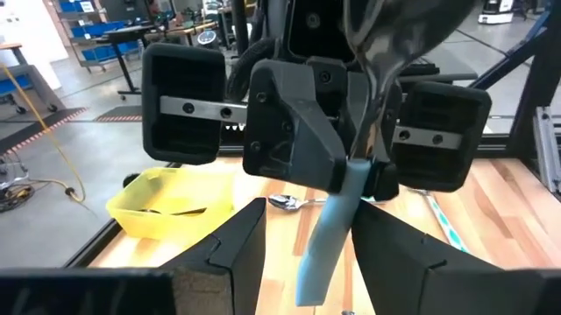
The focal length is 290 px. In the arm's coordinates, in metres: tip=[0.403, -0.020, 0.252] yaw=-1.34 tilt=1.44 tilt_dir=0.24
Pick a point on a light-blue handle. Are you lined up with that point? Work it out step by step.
Light-blue handle: at (331, 227)
Going straight down, the gripper lands at: (309, 209)
Gap right in the picture ≈ 0.006 m
Gap up in the picture ≈ -0.012 m
Picture right, in the arm's axes = (cos(yaw), sin(yaw)) = (cos(-1.34), sin(-1.34)) = (0.229, -0.973)
Picture up, in the arm's axes = (-sin(yaw), cos(yaw)) = (0.973, 0.229)
Move = gap right × picture right + gap up × picture up = 0.006 × (0.229, -0.973) + (-0.012) × (0.973, 0.229) = (-0.010, -0.009) m
New position = tip + move = (0.403, -0.020) + (-0.010, -0.009) = (0.393, -0.029) m
Length of the move = √((-0.010)² + (-0.009)²) = 0.013 m
Lined up (within 0.02 m)? 0.013 < 0.02, so yes
